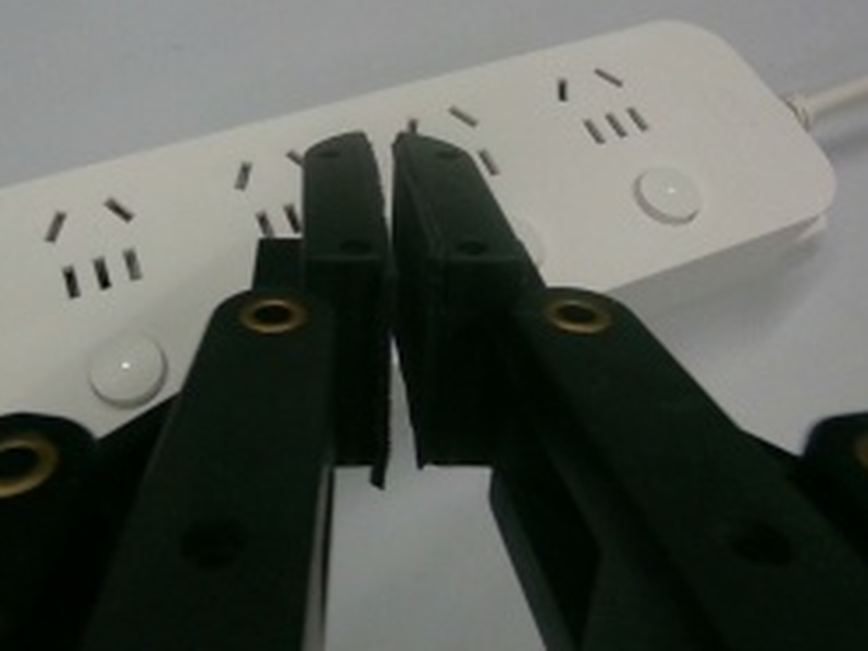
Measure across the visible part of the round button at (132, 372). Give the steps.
True size ~ 1.4 cm
Edges: (95, 391), (164, 357)
Apparent size = sqrt((164 - 95)**2 + (391 - 357)**2) = 77 px
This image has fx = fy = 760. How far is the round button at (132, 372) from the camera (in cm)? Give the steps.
Depth = focal length * true size / apparent size = 760 * 1.4 / 77 = 13.8 cm
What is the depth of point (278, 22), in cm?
24.7
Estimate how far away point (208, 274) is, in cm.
15.9
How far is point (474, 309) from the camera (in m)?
0.083
